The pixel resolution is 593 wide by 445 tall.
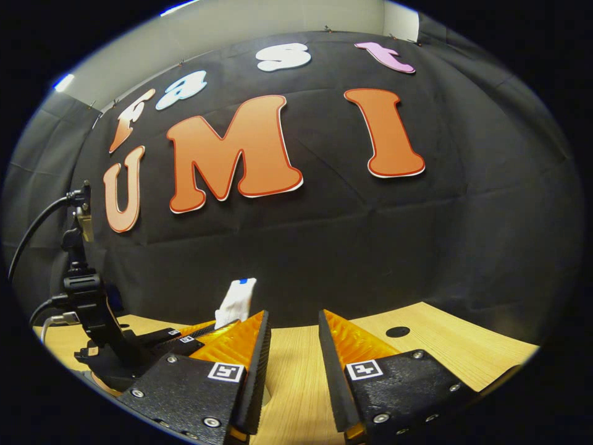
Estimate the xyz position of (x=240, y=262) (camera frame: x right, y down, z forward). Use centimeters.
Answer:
(-13.4, 11.0, 45.1)

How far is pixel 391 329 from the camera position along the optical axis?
32.7 centimetres

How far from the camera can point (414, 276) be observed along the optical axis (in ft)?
1.352

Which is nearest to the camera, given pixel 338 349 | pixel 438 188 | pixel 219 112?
pixel 338 349

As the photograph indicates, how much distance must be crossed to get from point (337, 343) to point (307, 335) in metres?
0.370

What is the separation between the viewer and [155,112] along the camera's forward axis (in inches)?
18.43

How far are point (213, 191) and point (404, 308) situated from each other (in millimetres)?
592

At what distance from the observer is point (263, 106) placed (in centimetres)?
42.2

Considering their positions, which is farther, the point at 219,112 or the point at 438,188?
the point at 219,112

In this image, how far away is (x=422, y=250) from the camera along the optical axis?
15.87 inches

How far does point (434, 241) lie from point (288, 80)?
0.624 m

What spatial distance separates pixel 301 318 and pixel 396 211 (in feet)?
1.230

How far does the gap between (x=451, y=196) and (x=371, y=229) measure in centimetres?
24.6

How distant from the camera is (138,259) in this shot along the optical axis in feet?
1.545

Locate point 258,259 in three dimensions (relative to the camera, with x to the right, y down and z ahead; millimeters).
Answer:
(-88, 99, 446)

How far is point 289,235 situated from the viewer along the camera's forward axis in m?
0.435

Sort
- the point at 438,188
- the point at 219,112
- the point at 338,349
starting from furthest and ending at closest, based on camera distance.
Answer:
1. the point at 219,112
2. the point at 438,188
3. the point at 338,349

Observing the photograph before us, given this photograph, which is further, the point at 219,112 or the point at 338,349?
the point at 219,112

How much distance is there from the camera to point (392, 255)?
1.359 ft

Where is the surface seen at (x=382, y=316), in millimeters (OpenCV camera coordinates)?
(219, 265, 413)

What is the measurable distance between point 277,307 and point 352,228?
0.284 m

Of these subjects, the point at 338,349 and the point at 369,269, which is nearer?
the point at 338,349

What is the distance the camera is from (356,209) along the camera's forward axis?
415 millimetres
